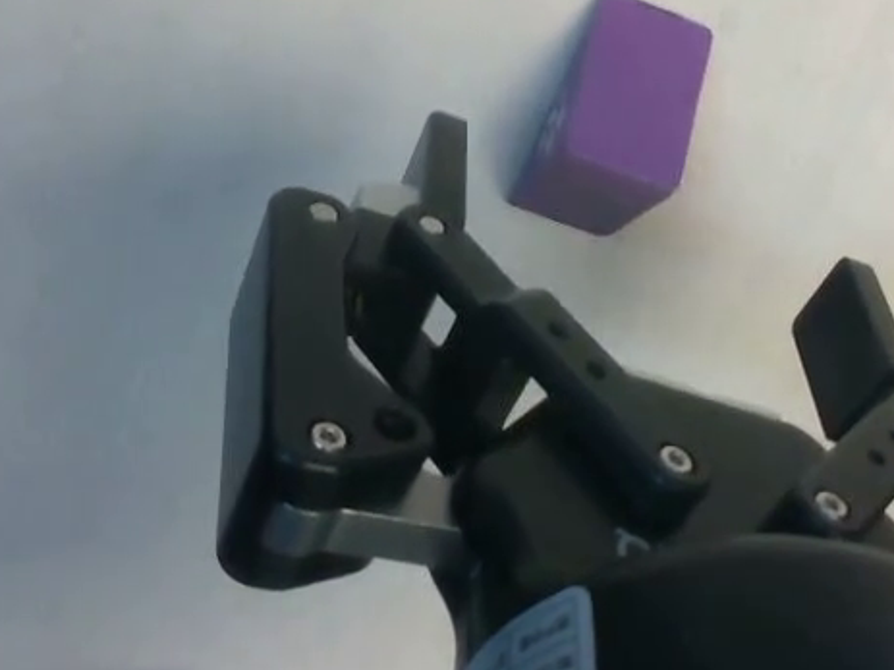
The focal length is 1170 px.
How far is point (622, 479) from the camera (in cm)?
14.3
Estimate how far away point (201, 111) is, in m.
0.287
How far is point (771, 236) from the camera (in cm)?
30.9
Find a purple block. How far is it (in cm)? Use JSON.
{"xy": [611, 151], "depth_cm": 26.3}
